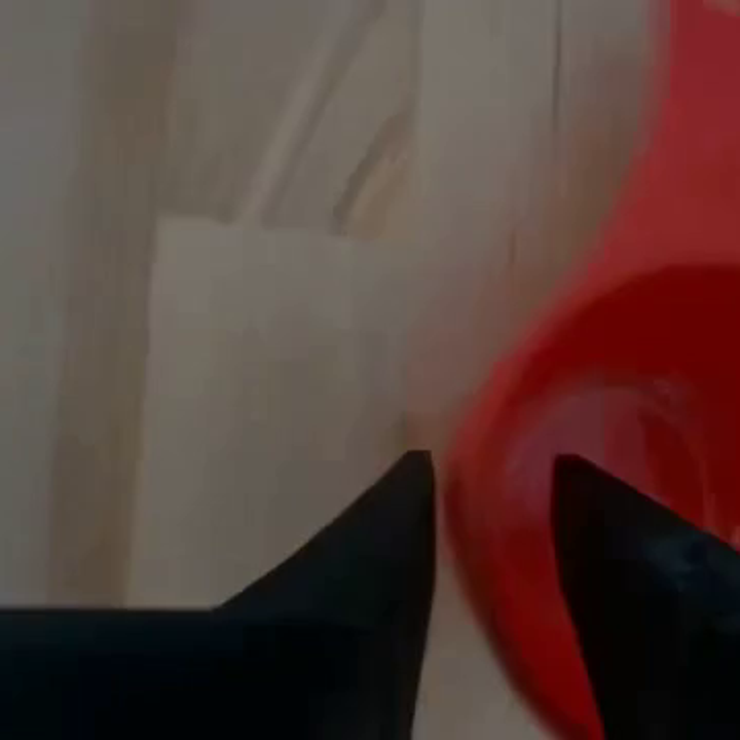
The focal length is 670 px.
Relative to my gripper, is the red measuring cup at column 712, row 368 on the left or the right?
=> Right.
